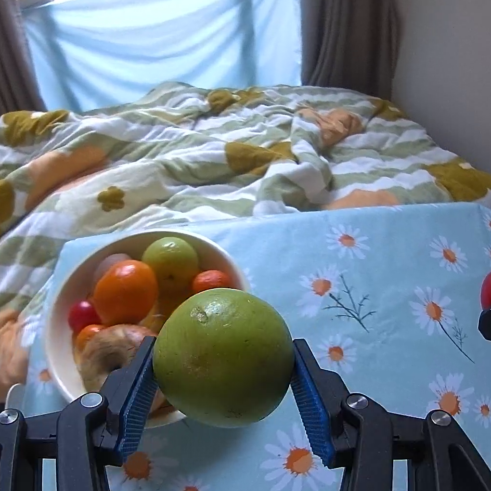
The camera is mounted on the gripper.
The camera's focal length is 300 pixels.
**Question:** Of the smaller green fruit @ (171, 258) and the large citrus fruit @ (223, 357), which has the smaller depth?
**Answer:** the large citrus fruit

